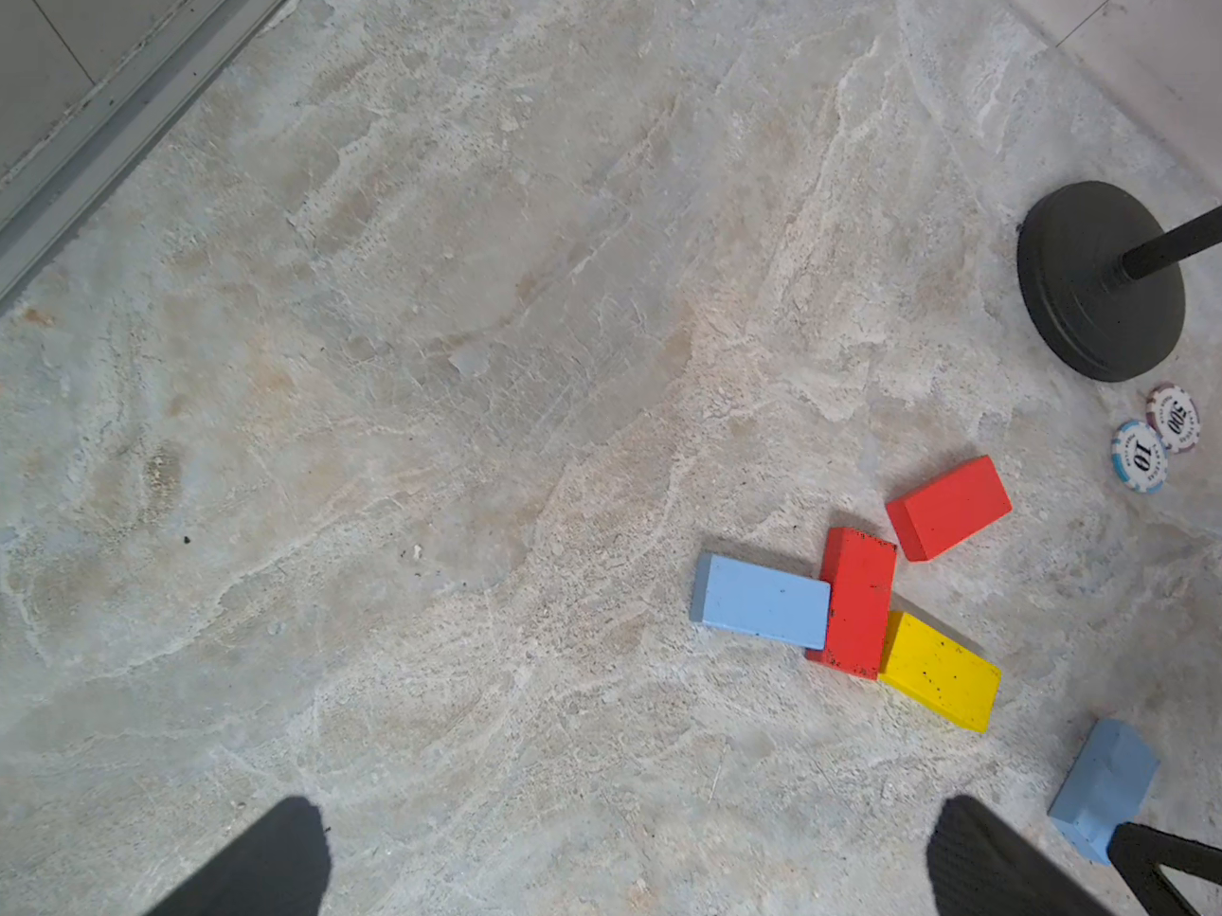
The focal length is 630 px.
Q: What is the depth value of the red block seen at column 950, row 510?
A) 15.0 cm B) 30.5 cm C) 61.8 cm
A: B
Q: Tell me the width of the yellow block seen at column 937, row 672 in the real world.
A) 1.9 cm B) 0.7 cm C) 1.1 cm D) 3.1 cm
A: D
